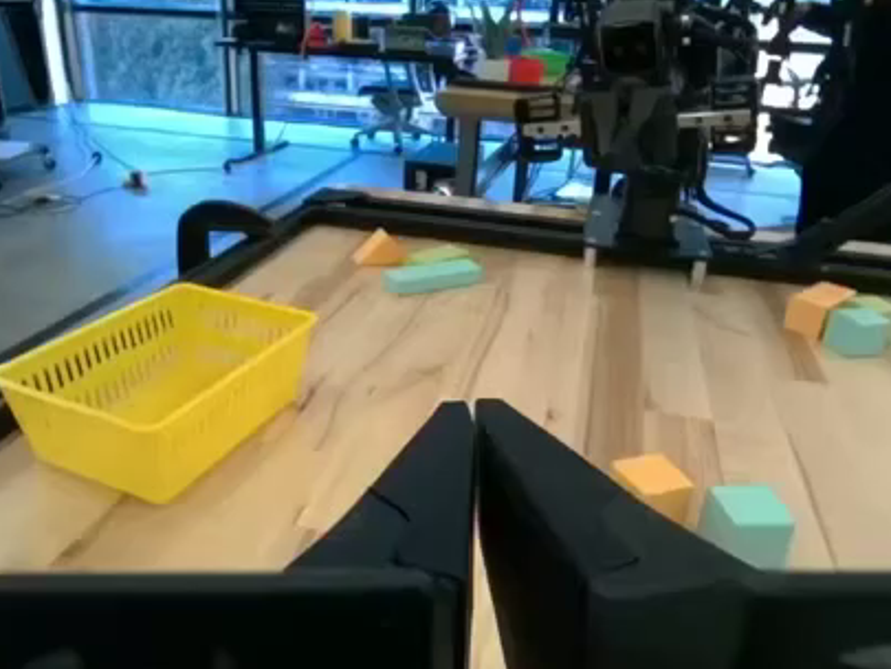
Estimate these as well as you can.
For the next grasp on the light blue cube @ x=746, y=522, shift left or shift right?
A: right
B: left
A
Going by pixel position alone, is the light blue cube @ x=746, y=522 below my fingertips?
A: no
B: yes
B
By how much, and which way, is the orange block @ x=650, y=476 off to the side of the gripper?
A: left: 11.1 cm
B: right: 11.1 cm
B
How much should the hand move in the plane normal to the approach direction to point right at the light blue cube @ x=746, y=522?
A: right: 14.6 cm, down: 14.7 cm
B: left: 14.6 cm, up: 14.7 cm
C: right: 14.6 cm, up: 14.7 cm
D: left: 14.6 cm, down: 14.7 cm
A
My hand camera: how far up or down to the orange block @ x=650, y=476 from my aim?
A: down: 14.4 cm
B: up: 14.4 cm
A
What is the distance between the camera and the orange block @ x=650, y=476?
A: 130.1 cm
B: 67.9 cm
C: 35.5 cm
C
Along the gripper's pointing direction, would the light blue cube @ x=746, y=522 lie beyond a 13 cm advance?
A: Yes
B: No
A
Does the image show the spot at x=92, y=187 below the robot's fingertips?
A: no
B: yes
A
